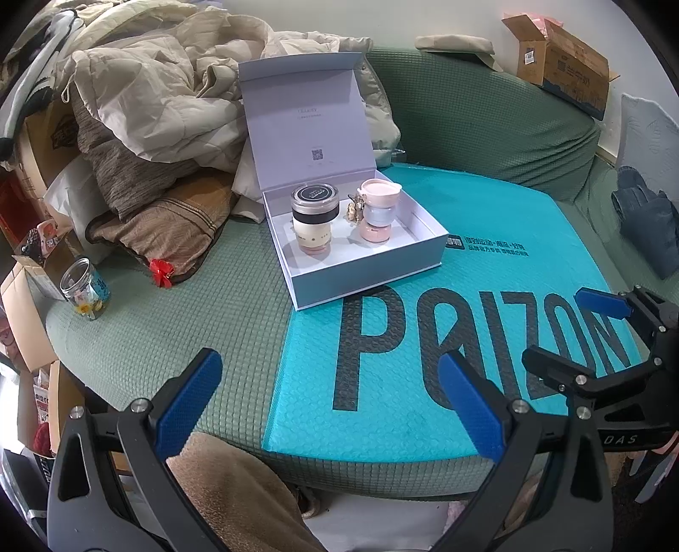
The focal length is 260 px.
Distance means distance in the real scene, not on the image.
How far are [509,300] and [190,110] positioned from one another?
1.855ft

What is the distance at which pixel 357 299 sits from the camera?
0.330 meters

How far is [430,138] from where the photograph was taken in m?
0.590

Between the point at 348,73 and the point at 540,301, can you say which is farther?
the point at 348,73

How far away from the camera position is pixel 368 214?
37.3 cm

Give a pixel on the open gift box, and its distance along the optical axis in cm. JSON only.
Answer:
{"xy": [368, 271], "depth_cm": 31.7}

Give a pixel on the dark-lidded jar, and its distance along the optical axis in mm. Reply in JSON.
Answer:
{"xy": [315, 217], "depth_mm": 329}

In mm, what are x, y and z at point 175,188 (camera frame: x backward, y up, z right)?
(-395, 153, -283)

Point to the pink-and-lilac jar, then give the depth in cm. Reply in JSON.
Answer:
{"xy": [377, 210], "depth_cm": 36.4}

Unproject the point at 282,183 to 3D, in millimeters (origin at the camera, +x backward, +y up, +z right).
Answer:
(-427, 153, -85)

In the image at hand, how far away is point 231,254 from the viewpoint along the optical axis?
1.315 feet

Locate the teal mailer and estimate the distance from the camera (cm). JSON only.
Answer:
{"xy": [467, 322], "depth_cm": 30.1}

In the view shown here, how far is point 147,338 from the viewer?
28.8 cm

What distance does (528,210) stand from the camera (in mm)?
481

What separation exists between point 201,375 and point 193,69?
0.611 metres

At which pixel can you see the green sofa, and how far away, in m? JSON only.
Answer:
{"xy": [178, 322], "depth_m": 0.309}

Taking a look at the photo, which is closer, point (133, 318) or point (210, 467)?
point (210, 467)

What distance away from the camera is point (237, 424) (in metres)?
0.224

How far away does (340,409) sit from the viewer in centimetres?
23.2

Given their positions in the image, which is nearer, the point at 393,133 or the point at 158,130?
the point at 158,130

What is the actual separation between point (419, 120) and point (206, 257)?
1.948ft

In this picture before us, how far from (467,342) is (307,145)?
15.69 inches
